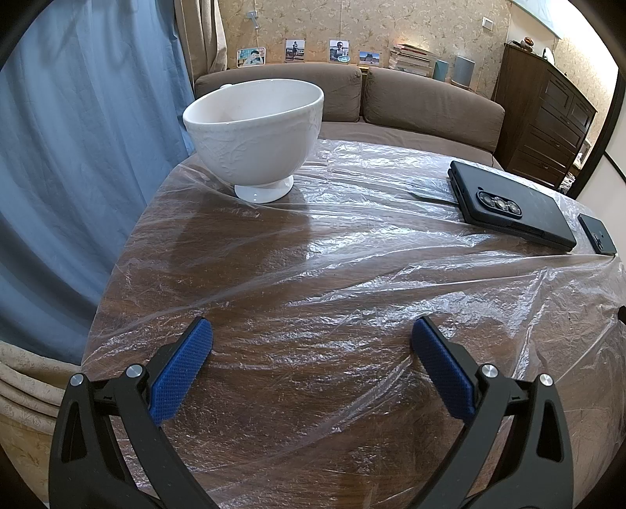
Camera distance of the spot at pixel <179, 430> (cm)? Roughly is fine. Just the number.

8

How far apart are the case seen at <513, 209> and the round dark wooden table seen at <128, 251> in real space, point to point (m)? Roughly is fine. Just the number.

0.29

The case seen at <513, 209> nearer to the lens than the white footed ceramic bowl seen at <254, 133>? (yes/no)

No

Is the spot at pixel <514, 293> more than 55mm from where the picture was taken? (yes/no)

Yes

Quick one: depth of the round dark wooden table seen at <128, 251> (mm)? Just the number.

133

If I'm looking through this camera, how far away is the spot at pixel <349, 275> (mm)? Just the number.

124

